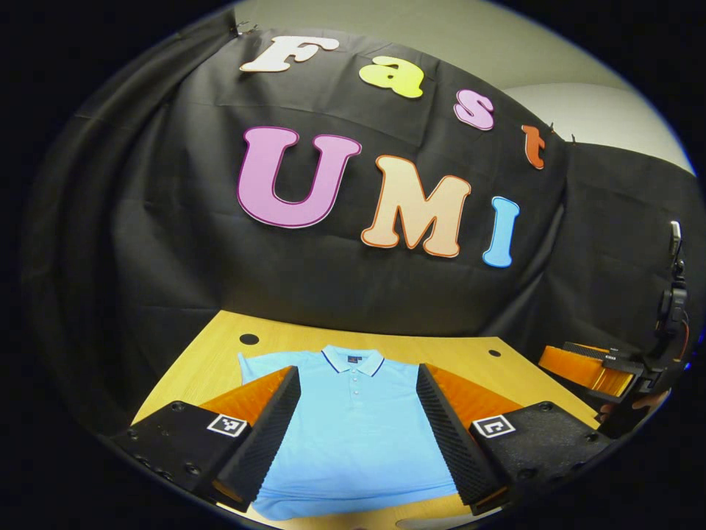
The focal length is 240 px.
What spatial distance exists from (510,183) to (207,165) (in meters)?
0.97

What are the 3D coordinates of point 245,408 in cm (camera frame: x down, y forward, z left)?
(7.9, 8.6, 5.4)

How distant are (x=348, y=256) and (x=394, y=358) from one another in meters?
0.34

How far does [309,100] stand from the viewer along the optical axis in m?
0.51

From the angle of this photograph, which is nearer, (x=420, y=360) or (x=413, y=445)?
(x=413, y=445)

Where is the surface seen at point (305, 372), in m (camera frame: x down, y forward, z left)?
(0.275, 0.477, 0.110)

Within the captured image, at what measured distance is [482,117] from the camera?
0.59 metres

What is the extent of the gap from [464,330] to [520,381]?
0.31 m

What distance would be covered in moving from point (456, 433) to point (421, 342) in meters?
0.69

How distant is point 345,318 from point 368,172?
47.7cm

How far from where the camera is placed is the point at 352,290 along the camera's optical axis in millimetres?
662

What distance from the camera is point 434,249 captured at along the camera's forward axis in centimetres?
65.7

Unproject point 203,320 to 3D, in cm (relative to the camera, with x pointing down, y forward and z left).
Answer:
(19.2, 61.0, 47.0)

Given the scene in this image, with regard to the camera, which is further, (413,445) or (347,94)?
(347,94)

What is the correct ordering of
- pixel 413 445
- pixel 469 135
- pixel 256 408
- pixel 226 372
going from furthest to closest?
pixel 469 135 > pixel 226 372 > pixel 413 445 > pixel 256 408

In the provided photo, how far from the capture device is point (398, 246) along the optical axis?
0.64 metres

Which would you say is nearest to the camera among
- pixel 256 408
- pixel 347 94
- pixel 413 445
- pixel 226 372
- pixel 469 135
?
pixel 256 408

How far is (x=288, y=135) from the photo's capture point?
1.745 feet

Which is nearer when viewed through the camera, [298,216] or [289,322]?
[298,216]

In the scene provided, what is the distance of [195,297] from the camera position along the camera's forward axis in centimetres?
59.1

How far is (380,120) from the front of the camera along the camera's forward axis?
56.2 centimetres

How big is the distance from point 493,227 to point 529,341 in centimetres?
62.2

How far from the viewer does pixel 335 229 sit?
60.8cm
